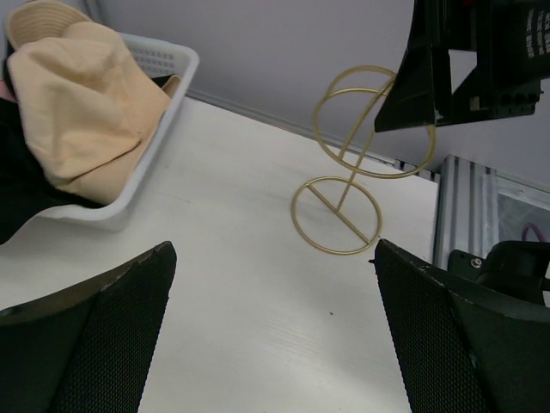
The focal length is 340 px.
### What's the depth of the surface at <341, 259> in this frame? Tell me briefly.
Maybe 48.8 centimeters.

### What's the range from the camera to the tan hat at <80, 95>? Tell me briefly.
39.2 centimeters or so.

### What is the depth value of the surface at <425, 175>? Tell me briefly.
Somewhere near 62.3 centimeters.

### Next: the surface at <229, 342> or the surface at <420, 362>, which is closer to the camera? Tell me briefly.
The surface at <420, 362>, I think.

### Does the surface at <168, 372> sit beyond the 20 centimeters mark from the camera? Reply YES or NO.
YES

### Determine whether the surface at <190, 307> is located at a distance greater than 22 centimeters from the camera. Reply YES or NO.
YES

